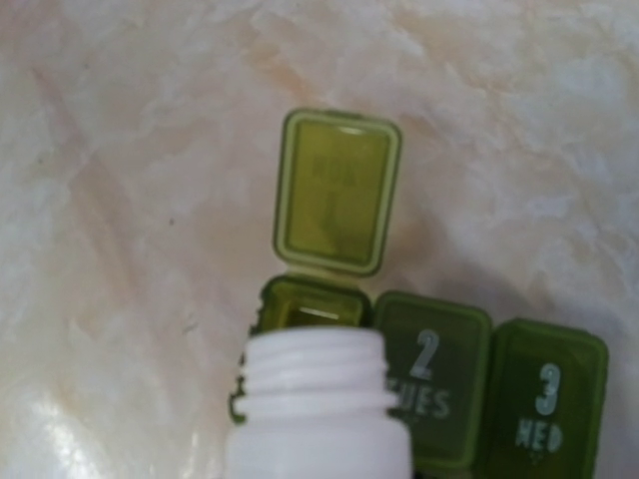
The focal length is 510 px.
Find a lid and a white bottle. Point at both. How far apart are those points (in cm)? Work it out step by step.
Lid: at (340, 157), depth ≈ 11.9 cm
White bottle: at (316, 401), depth ≈ 7.9 cm
Gap across the image ≈ 4.6 cm
Depth gap = 11.9 - 7.9 = 4.0 cm
Distance = √(gap across the image² + depth gap²) = √(4.6² + 4.0²) = 6.1 cm
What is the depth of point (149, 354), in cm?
15.1
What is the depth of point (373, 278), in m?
0.15
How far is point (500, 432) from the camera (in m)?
0.11
